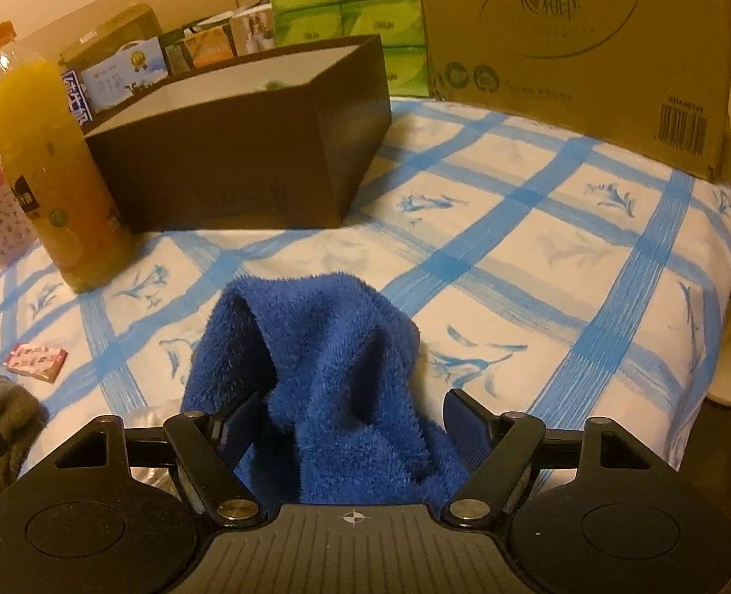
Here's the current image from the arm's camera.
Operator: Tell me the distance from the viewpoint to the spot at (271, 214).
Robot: It's 12.1 in away.
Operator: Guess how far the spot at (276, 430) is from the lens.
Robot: Roughly 5.2 in from the viewpoint.
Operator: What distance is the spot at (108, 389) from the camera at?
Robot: Its depth is about 8.6 in.
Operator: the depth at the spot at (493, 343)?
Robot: Close to 8.1 in.
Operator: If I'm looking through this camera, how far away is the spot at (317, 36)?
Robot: About 21.0 in.
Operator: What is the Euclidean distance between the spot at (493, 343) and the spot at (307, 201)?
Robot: approx 6.8 in
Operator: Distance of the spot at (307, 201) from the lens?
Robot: Maybe 11.5 in.
